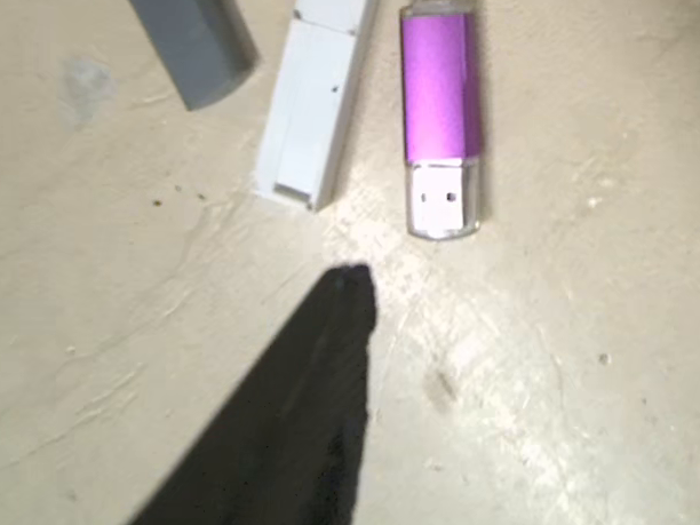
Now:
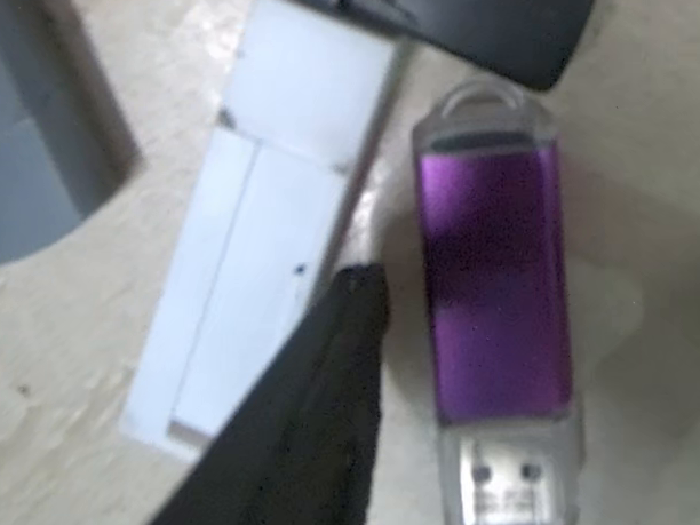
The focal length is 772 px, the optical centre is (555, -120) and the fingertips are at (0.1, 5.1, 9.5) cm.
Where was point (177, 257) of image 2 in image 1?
[276, 90]
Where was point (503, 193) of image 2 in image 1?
[432, 34]
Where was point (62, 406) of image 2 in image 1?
[220, 204]
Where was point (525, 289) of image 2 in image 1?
[444, 84]
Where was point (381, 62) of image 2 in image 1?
out of view
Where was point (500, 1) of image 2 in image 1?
out of view
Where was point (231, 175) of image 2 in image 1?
[300, 43]
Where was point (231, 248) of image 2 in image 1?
[301, 81]
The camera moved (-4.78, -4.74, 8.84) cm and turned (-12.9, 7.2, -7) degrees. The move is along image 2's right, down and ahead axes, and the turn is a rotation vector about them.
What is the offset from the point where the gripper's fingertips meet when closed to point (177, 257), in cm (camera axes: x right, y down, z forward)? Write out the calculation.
In image 1: (276, 90)
Lens distortion: small
With the camera's turn undone = (276, 90) rotated by (12.9, -7.2, 7) degrees = (157, -124)
Disparity in y = -124 − 257 = -381 px
Pixels from centre = -124 − (-120) = -4 px
Depth = (focal length × move down − pixels from centre × move ahead) ÷ disparity = (772 × (-4.74) − (-4) × 8.84) ÷ (-381) = (-3659.28 − (-35.36)) ÷ (-381) = -3623.92 ÷ (-381) = 9.5 cm
Right of the camera ≈ -4.7 cm
Down from the camera ≈ 4.3 cm
From the fingertips = (right, down, depth) − fingertips = (-4.7, 4.3, 9.5) − (0.1, 5.1, 9.5) = (-4.8, -0.8, 0.0) cm
Between the fingers? maybe
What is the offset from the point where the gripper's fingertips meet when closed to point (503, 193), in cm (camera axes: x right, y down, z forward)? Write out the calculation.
In image 1: (432, 34)
Lens distortion: small
With the camera's turn undone = (432, 34) rotated by (12.9, -7.2, 7) degrees = (325, -162)
Disparity in y = -162 − 193 = -355 px
Pixels from centre = -162 − (-120) = -42 px
Depth = (focal length × move down − pixels from centre × move ahead) ÷ disparity = (772 × (-4.74) − (-42) × 8.84) ÷ (-355) = (-3659.28 − (-371.28)) ÷ (-355) = -3288 ÷ (-355) = 9.3 cm
Right of the camera ≈ -0.6 cm
Down from the camera ≈ 3.5 cm
From the fingertips = (right, down, depth) − fingertips = (-0.6, 3.5, 9.3) − (0.1, 5.1, 9.5) = (-0.7, -1.6, -0.2) cm
Between the fingers? maybe
